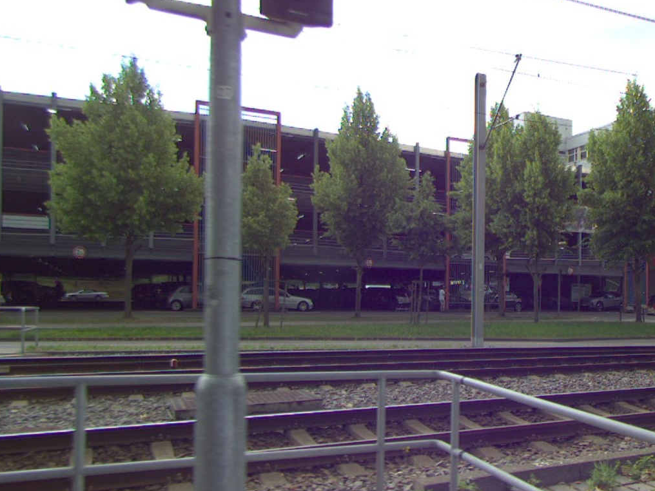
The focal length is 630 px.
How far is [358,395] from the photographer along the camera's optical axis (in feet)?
27.4

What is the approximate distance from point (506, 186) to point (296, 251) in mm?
15145

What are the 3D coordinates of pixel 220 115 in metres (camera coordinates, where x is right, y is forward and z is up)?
(-0.33, 2.14, 0.39)

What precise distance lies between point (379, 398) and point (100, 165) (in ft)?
74.3

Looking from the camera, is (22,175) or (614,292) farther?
(614,292)

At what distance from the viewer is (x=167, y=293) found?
39026mm

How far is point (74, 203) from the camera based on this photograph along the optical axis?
29864 mm

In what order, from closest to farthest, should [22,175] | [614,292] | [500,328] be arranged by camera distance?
1. [500,328]
2. [22,175]
3. [614,292]

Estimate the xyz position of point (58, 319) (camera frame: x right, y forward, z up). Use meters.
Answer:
(-10.48, 27.56, -2.94)

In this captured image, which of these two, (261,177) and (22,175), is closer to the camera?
(261,177)

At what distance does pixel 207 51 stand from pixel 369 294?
49.0 metres

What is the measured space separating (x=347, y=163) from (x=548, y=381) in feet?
77.1

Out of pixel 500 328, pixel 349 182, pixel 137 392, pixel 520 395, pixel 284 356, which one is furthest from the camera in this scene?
pixel 349 182

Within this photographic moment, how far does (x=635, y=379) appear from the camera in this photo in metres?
9.48

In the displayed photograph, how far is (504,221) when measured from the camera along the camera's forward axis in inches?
1215

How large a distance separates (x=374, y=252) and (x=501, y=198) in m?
12.5

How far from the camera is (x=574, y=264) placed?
47.2 m

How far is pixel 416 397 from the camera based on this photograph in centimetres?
820

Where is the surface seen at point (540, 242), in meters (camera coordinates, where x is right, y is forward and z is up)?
(10.37, 29.84, 0.19)

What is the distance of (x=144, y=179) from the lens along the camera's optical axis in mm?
28442

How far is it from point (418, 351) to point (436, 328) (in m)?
12.2

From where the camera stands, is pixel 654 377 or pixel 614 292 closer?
pixel 654 377

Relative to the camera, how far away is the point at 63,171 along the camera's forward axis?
93.1ft
